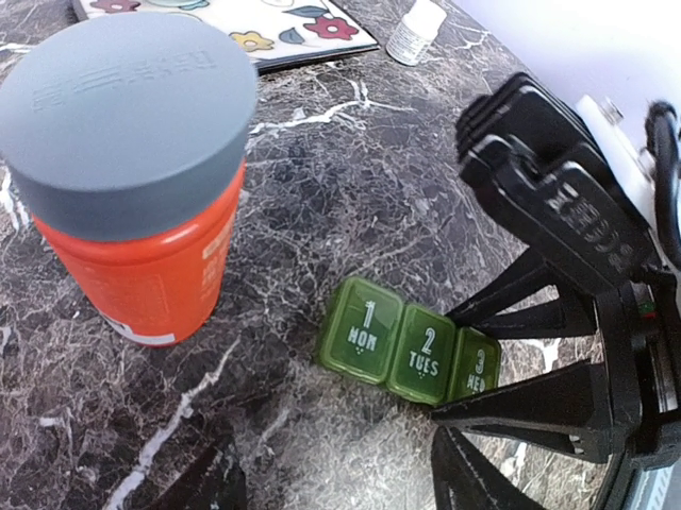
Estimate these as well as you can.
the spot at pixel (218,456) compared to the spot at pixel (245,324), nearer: spot at pixel (218,456)
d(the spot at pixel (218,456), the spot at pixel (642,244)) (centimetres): 10.7
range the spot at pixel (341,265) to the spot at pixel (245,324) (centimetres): 5.6
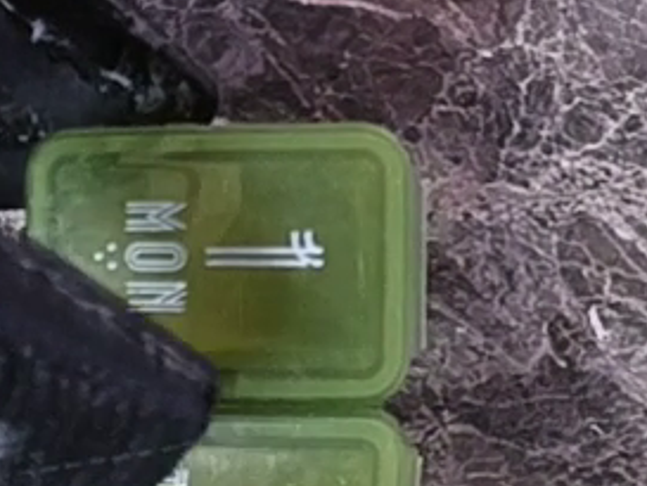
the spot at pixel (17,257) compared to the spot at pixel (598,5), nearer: spot at pixel (17,257)
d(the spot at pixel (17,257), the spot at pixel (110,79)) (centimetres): 4.5
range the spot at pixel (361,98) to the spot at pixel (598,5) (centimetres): 5.2
